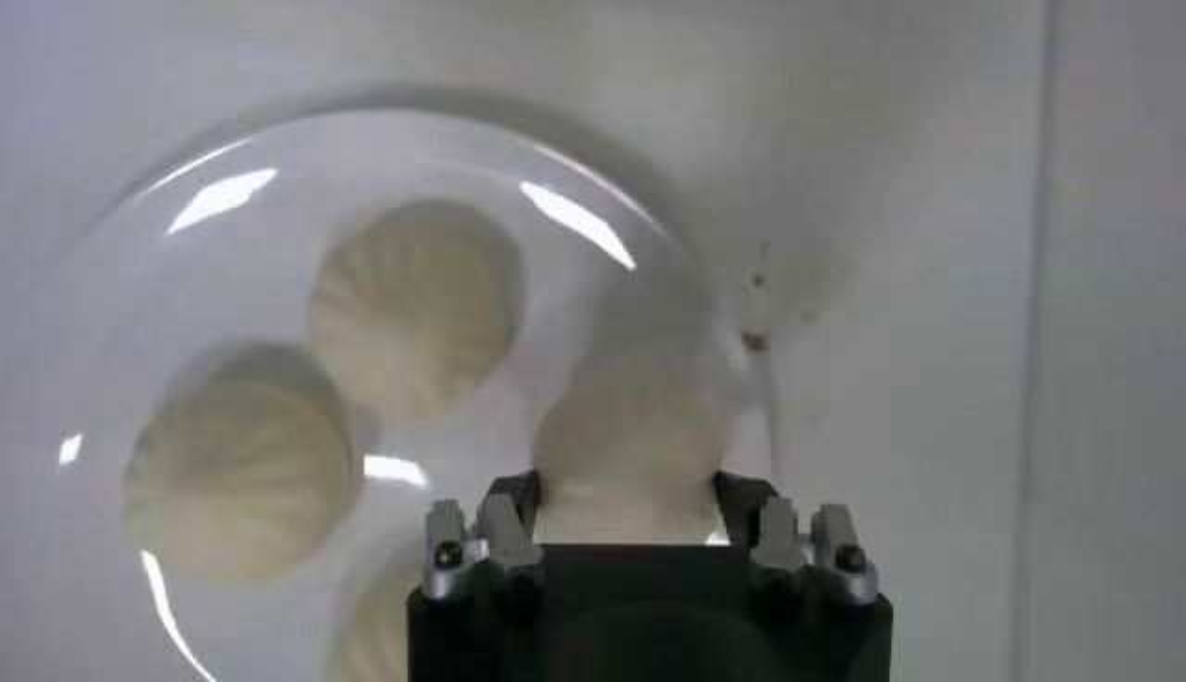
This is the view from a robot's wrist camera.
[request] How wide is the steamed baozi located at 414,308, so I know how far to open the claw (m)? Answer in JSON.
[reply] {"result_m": 0.090}
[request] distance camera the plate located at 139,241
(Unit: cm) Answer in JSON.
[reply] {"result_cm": 25.4}
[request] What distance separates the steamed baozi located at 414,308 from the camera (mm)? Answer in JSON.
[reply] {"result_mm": 276}
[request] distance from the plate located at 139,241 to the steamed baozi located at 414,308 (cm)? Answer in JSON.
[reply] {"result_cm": 11.5}
